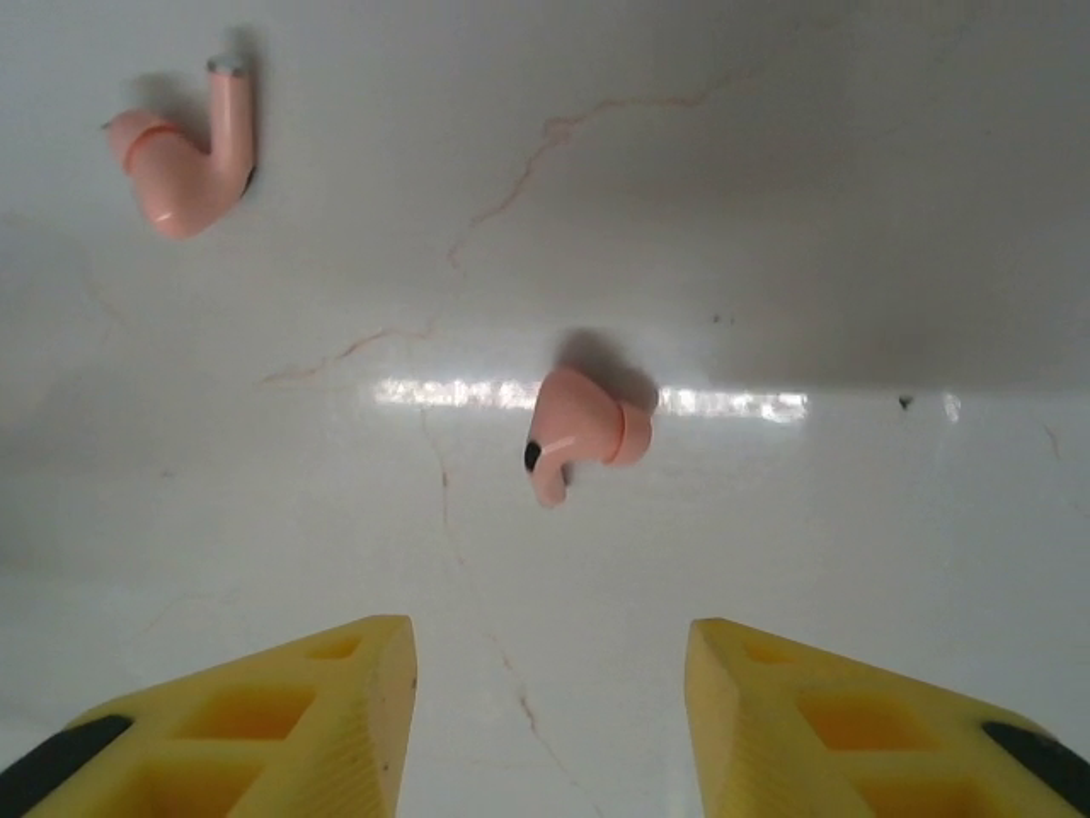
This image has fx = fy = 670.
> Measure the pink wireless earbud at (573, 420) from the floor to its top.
~1.6 cm
